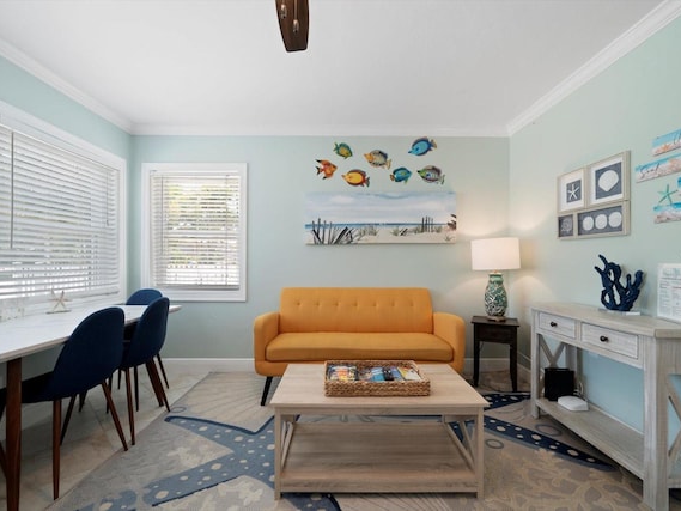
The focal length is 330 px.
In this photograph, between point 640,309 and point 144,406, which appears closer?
point 640,309

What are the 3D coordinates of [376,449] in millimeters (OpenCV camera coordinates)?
(201, 1088, 1850)

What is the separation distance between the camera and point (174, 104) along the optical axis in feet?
9.88

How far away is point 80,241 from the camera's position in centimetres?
290

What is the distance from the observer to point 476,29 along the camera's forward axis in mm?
2024

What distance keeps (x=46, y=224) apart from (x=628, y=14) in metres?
4.17

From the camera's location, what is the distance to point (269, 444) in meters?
2.08

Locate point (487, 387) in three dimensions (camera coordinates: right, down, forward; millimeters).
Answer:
(1338, 1196, 2994)

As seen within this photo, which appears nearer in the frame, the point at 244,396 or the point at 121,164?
the point at 244,396

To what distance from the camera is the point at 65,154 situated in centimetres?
272

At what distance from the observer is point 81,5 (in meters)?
1.85

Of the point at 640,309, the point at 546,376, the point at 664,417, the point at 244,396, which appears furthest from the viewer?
the point at 244,396

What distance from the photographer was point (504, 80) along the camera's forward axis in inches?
103

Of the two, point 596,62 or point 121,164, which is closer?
point 596,62

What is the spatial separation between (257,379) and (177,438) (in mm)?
1061

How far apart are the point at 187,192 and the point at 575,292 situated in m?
3.72

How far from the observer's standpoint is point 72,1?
1831 mm

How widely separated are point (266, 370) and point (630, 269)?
8.68 feet

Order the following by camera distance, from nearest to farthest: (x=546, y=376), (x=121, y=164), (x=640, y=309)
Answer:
(x=640, y=309)
(x=546, y=376)
(x=121, y=164)

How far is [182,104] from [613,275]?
3637 mm

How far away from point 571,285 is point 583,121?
1.25 metres

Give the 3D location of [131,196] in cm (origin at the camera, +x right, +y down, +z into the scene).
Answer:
(-222, -62, 350)

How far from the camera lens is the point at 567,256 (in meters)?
2.65
